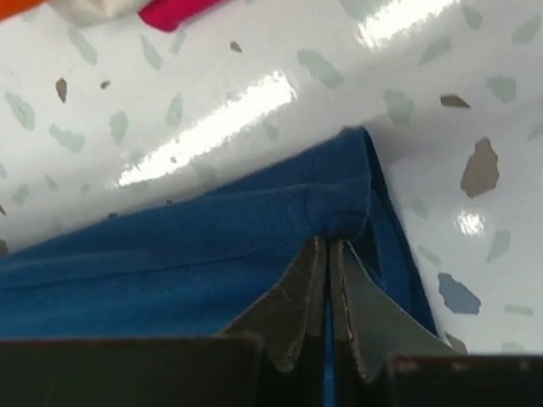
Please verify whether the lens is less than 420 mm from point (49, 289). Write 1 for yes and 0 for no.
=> 1
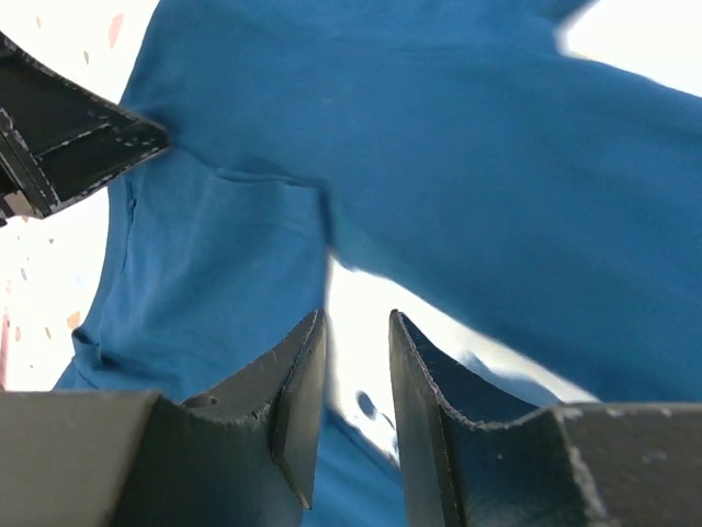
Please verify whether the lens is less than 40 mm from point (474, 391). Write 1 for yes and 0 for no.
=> 0
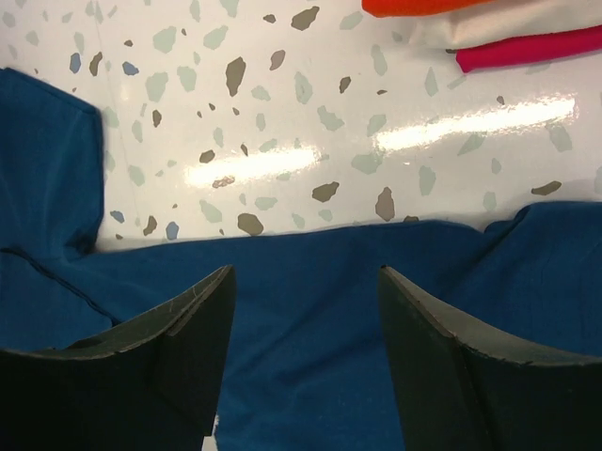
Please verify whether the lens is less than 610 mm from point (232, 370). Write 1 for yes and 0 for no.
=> 1
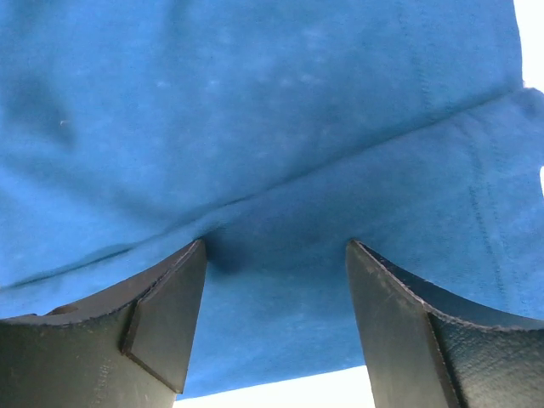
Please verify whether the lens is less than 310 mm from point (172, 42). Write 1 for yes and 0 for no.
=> 1
